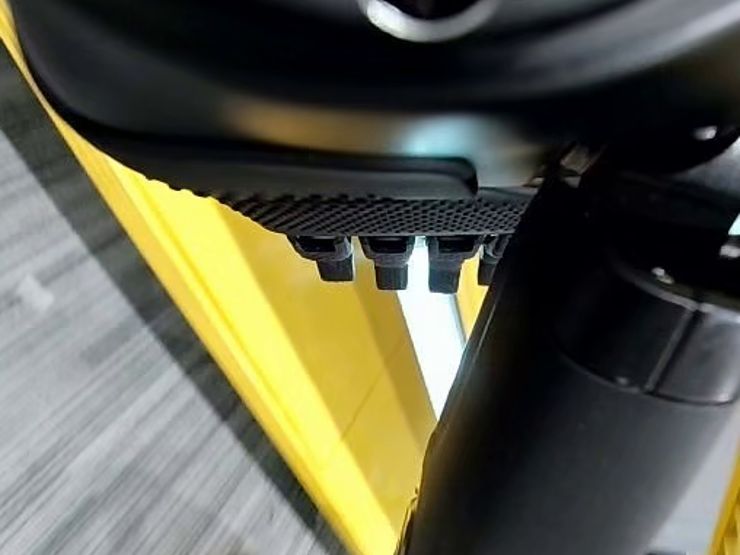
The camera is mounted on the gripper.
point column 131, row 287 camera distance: 737 millimetres
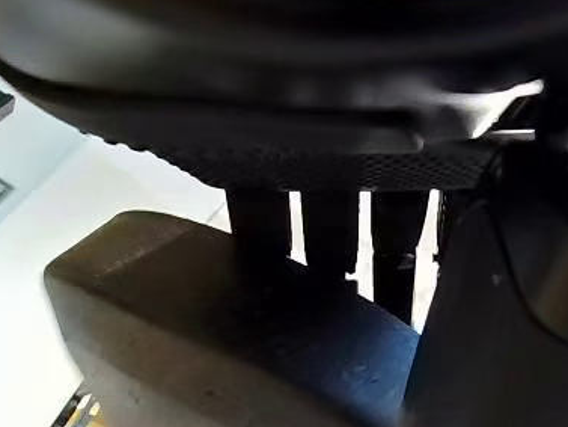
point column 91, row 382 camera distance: 172 millimetres
